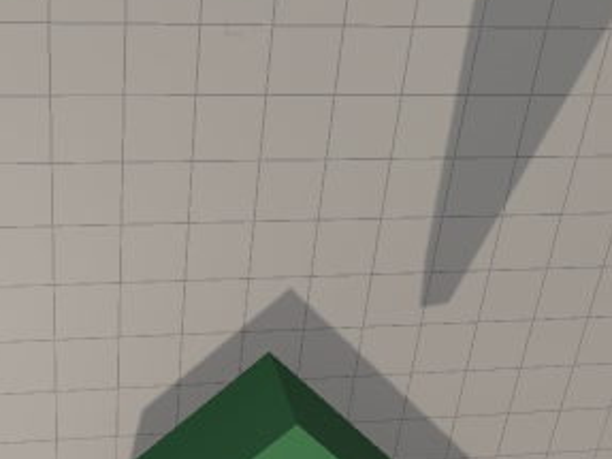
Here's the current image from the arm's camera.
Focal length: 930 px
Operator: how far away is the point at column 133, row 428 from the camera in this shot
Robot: 17.1 cm
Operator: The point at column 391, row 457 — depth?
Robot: 19.1 cm
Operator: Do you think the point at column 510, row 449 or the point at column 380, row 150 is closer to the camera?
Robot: The point at column 380, row 150
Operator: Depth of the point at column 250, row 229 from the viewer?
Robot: 15.7 cm
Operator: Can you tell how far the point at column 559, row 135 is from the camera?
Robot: 16.4 cm
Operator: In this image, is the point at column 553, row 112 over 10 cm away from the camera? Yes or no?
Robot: Yes
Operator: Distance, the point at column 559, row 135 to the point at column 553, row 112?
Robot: 0.5 cm
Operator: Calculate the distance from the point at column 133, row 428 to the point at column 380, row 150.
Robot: 6.8 cm
